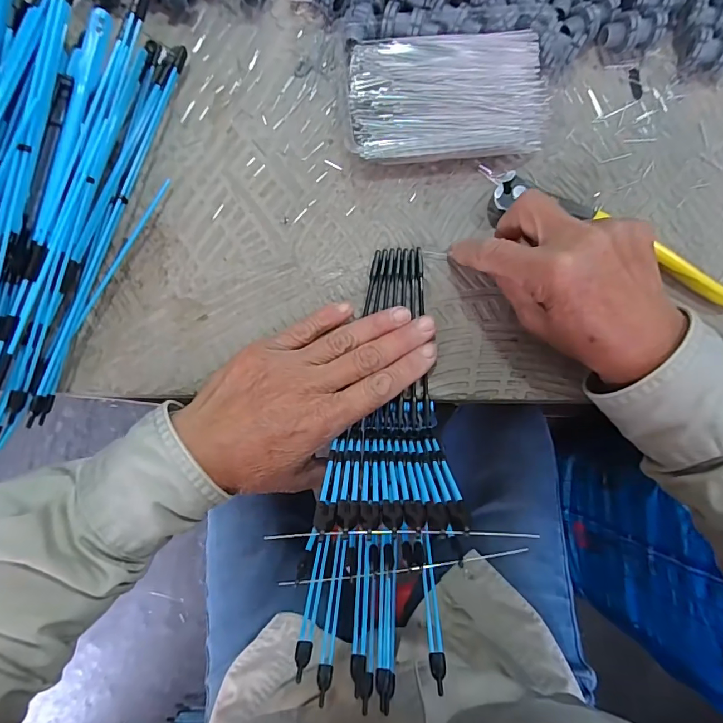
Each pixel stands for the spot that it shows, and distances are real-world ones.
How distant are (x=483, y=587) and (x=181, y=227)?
0.419 meters

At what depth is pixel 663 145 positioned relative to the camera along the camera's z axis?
0.303 meters

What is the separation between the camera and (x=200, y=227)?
29.2cm

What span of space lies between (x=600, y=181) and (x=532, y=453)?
281 millimetres

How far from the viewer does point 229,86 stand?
12.21 inches

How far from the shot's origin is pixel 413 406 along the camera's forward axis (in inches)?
10.77

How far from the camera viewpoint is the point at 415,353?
26.5 cm

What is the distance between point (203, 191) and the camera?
0.968 ft

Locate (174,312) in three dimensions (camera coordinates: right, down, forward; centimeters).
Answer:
(-12.0, -3.1, 28.2)

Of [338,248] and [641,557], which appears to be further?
[641,557]

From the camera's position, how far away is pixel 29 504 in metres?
0.215

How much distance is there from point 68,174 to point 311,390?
196 millimetres

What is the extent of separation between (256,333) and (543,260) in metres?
0.173

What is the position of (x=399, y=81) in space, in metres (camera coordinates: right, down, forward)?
(0.025, -0.187, 0.294)

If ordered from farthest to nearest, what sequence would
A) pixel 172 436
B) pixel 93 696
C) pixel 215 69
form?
1. pixel 93 696
2. pixel 215 69
3. pixel 172 436

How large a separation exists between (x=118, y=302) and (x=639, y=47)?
1.310 feet

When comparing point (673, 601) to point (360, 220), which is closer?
point (360, 220)

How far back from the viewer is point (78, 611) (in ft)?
0.691

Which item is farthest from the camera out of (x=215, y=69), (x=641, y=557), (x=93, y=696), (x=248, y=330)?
(x=93, y=696)

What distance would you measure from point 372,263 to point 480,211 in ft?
0.272

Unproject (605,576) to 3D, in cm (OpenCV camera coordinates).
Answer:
(42.9, 37.7, 77.3)

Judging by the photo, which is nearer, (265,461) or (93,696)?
(265,461)

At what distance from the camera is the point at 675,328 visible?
22.9cm
